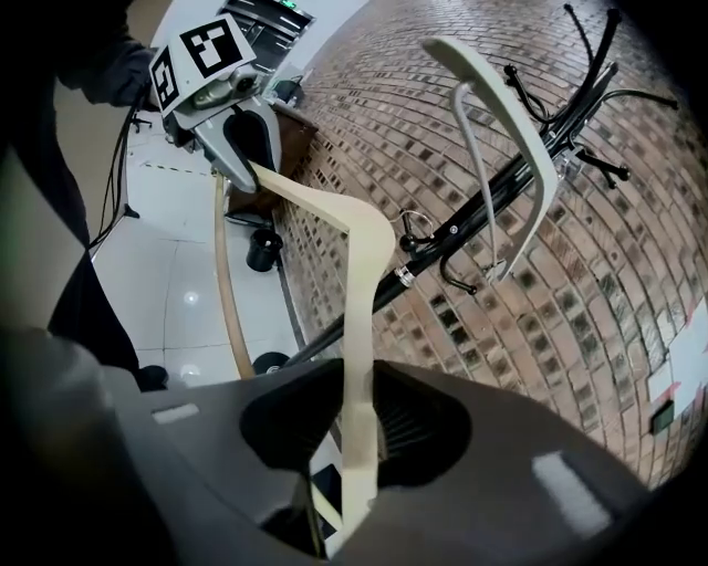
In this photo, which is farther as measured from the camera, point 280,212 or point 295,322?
point 280,212

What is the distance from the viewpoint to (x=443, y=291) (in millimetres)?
471

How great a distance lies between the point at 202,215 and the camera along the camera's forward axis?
117.3 centimetres

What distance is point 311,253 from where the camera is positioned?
3.297ft

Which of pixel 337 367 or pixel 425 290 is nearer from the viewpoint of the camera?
pixel 337 367

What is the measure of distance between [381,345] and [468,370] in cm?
32.0

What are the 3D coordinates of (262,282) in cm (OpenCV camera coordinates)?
(-70.7, 3.6, 118.8)

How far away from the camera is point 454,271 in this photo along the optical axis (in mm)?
450

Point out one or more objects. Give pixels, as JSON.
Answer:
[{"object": "hook", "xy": [611, 170]}]

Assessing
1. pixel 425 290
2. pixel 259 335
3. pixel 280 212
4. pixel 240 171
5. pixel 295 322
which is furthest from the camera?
pixel 280 212

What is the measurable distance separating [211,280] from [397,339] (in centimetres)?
120.8

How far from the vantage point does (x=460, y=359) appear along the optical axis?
41.5 centimetres

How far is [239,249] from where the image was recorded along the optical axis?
4.022ft

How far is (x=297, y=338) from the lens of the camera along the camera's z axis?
106.7 centimetres

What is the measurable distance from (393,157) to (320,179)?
56.7cm

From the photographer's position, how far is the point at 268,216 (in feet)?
4.489

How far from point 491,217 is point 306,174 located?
133.0 centimetres

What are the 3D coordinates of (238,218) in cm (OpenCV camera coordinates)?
(-96.2, -49.0, 117.8)
